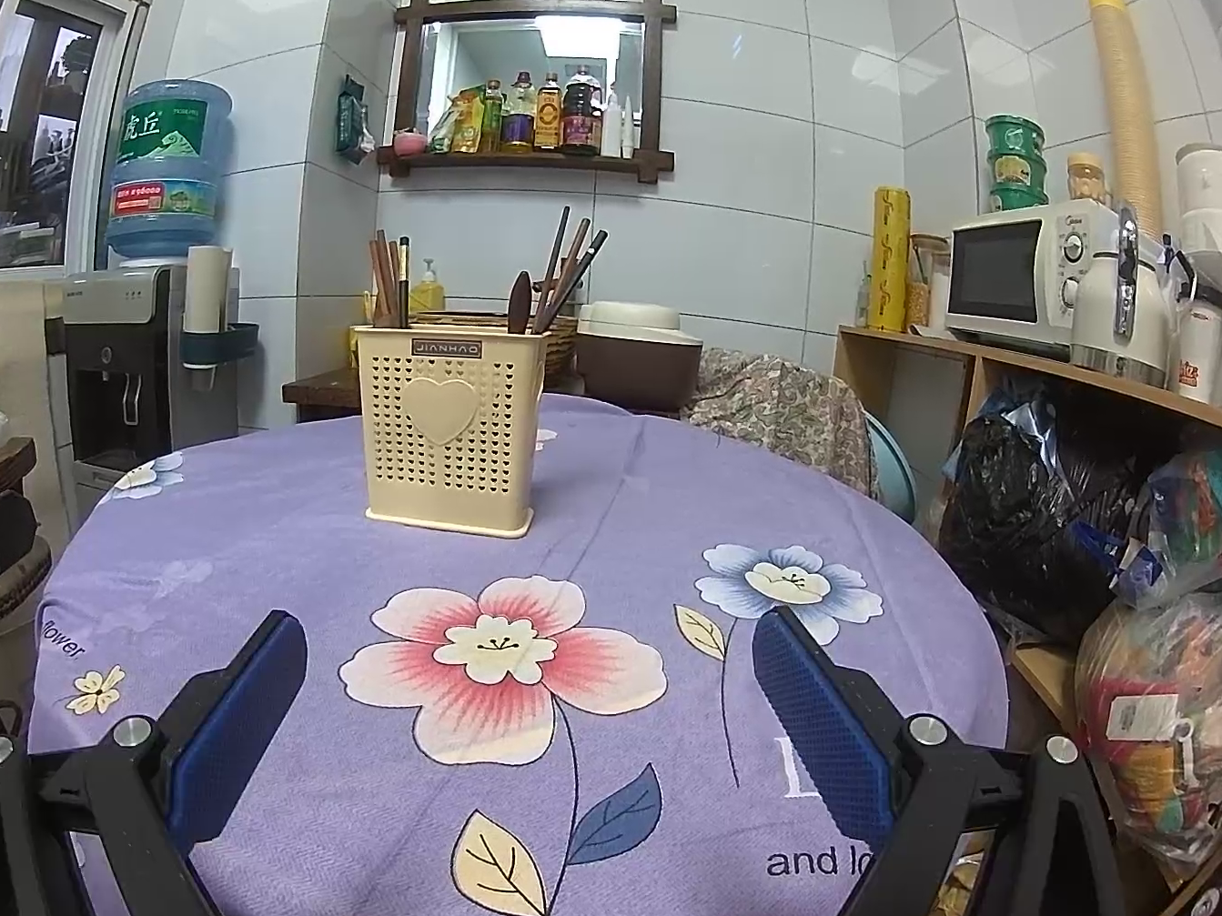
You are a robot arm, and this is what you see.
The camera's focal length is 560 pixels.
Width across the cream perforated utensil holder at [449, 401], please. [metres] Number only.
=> 0.133
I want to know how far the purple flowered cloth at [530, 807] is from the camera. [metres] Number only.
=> 0.184
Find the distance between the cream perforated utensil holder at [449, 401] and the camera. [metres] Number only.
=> 0.403
